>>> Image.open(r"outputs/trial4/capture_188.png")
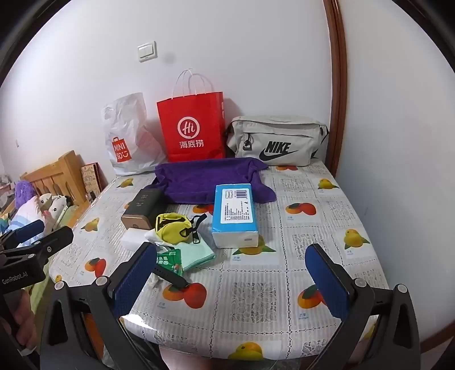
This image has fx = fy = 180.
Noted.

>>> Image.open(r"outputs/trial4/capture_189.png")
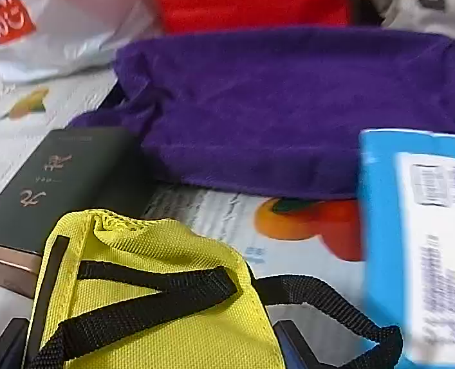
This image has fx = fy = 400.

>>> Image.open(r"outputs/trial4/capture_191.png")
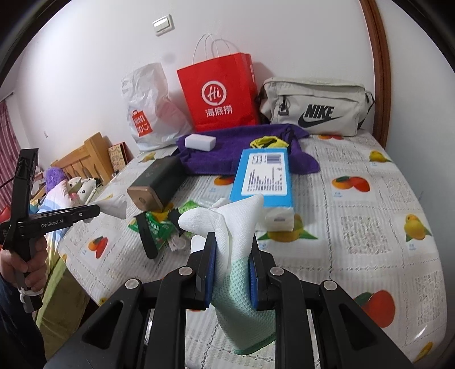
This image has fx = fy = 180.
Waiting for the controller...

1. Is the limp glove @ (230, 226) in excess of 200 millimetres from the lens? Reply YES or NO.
NO
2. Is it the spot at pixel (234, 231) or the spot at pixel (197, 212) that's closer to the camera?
the spot at pixel (234, 231)
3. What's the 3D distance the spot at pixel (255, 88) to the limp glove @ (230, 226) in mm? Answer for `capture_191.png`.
559 millimetres
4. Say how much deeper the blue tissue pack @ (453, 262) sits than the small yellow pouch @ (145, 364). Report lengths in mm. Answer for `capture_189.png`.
60 millimetres
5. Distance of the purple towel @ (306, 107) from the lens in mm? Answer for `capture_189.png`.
342 millimetres
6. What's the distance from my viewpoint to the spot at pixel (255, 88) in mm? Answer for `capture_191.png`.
514 millimetres
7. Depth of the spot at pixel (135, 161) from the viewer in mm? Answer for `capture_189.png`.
264 millimetres
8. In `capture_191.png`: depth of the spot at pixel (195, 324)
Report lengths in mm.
165 millimetres
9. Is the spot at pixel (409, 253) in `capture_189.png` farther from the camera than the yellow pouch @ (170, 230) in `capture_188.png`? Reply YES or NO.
NO
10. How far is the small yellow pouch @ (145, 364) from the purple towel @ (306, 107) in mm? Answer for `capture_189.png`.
289 millimetres
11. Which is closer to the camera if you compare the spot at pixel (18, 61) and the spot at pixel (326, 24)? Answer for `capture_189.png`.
the spot at pixel (326, 24)
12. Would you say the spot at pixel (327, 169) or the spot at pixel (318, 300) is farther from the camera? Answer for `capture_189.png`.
the spot at pixel (327, 169)
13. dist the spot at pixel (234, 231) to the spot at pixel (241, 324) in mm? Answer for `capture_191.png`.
58 millimetres
